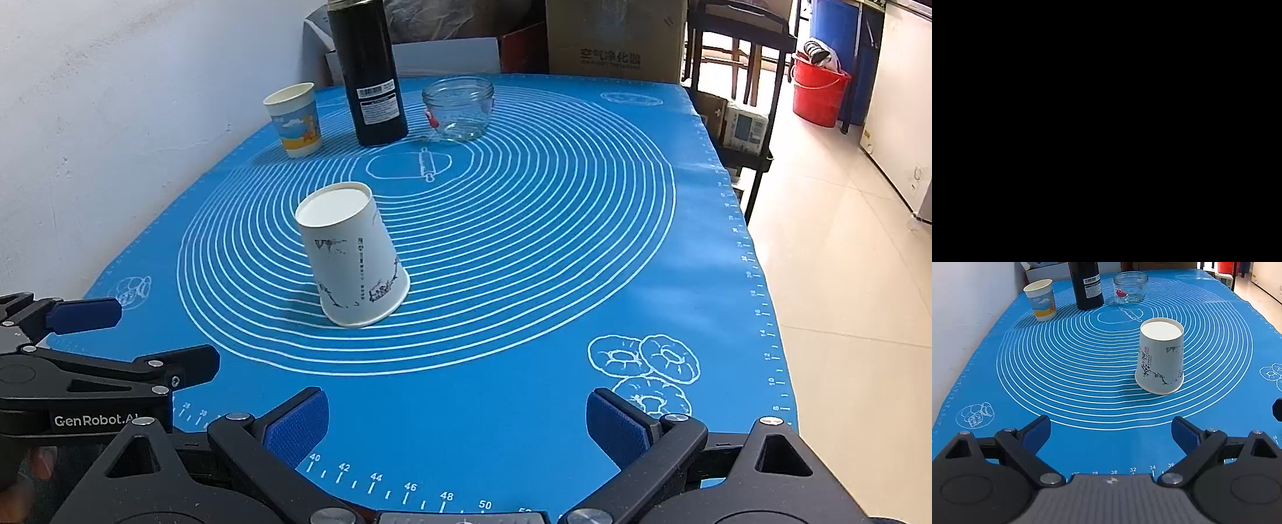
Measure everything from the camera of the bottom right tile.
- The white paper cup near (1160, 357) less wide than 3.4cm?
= No.
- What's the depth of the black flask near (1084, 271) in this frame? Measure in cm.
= 40.9
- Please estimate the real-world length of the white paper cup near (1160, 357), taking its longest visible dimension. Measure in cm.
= 9.8
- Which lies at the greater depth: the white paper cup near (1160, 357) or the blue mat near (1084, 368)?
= blue mat
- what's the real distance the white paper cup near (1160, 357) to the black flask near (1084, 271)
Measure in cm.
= 29.2
